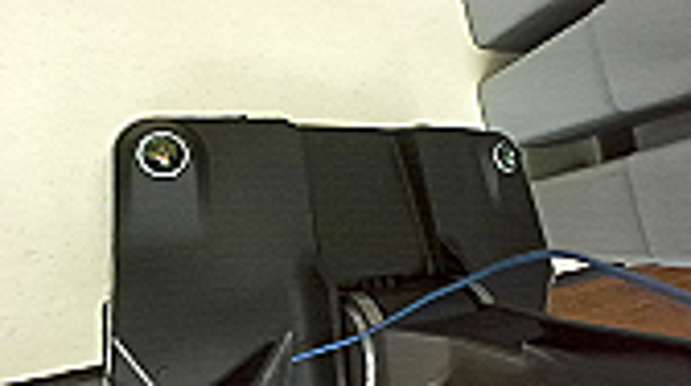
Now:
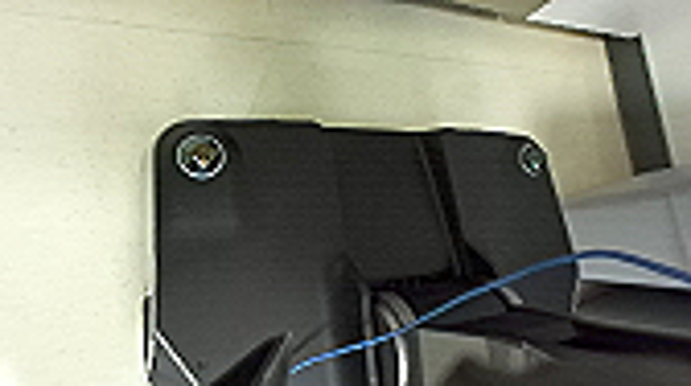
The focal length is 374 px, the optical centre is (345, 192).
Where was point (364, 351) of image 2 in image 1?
[334, 351]
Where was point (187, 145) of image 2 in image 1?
[148, 143]
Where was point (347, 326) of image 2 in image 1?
[318, 326]
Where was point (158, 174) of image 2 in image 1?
[117, 173]
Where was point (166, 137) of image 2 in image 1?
[127, 134]
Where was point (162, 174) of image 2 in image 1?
[121, 173]
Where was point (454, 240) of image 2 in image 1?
[427, 237]
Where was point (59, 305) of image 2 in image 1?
[15, 310]
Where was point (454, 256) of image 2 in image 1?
[427, 253]
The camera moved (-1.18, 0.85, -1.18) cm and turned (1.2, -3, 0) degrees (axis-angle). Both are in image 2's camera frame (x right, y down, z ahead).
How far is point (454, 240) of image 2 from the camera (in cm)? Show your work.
Same point in image 1: (427, 237)
Lens distortion: small
With the camera's turn undone = (427, 237) rotated by (-1.2, 3, 0) degrees = (448, 246)
Parallax in x = 448 − 454 = -6 px, too small to triangulate
Estimated depth ≈ 56.5 cm
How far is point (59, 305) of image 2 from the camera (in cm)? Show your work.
Same point in image 1: (15, 310)
Lens distortion: small
With the camera's turn undone = (15, 310) rotated by (-1.2, 3, 0) degrees = (46, 313)
Parallax in x = 46 − 59 = -13 px
Pixels from centre = 46 − 345 = -299 px
Depth = (focal length × move right − pixels from centre × move ahead) / parallax = (374 × (-1.18) − (-299) × (-1.18)) / (-13) = (-441.32 − 352.82) / (-13) = -794.14 / (-13) = 61.1 cm
